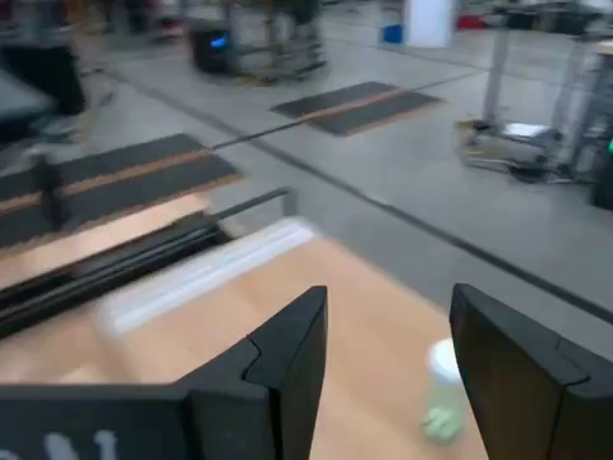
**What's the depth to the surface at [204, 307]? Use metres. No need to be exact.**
Approximately 0.34 metres.

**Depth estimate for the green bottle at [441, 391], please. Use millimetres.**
Estimated at 221 millimetres.

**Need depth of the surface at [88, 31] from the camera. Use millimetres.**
It's 5804 millimetres away.

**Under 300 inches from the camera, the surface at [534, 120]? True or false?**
true

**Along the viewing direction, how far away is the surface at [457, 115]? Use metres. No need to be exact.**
Roughly 3.64 metres from the viewpoint.

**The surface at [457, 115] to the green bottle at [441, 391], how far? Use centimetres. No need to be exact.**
It's about 383 centimetres.

